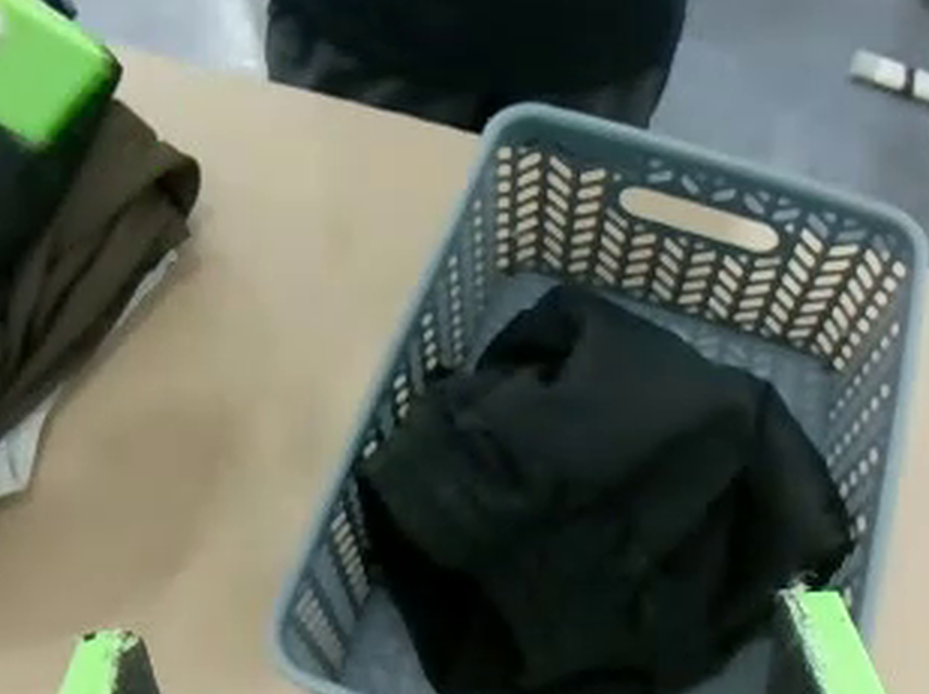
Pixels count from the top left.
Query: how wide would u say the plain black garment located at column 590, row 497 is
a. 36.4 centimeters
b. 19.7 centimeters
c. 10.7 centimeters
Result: b
